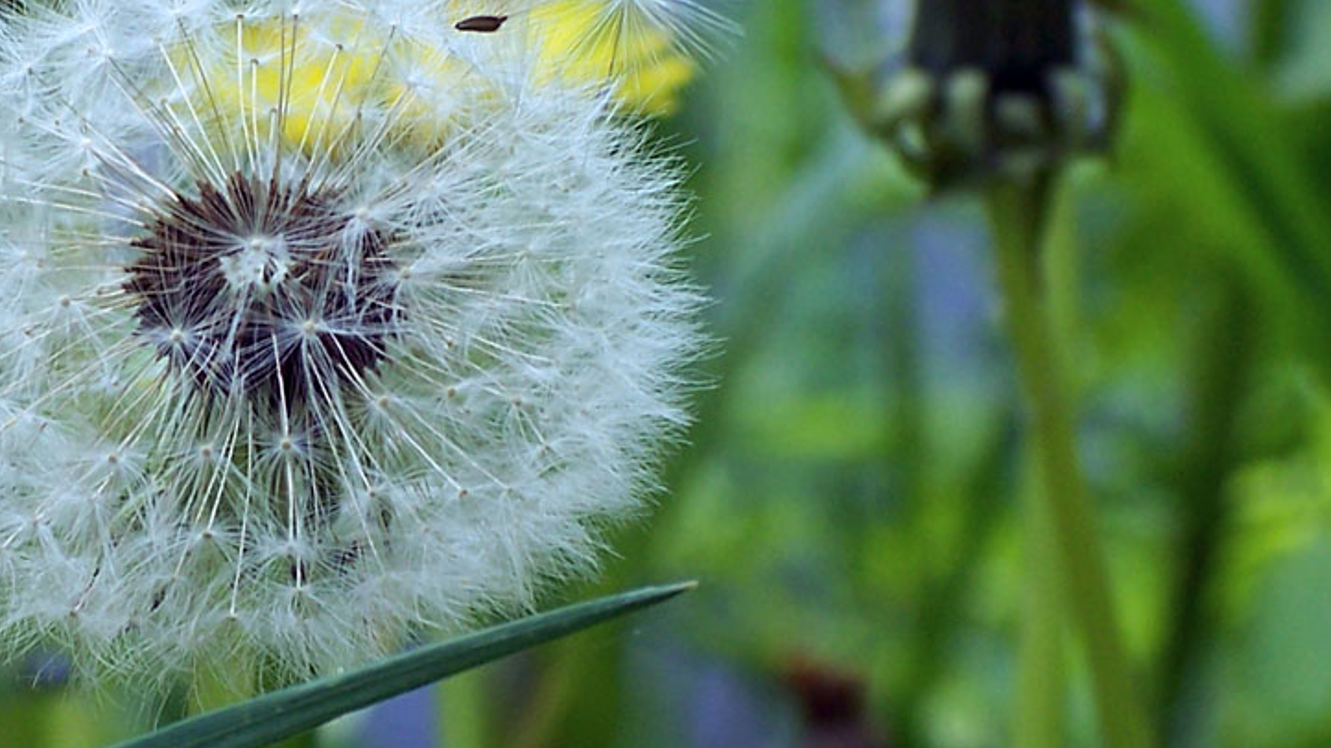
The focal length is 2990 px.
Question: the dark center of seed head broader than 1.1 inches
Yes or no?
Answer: no

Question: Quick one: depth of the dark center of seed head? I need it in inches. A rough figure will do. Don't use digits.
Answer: six inches

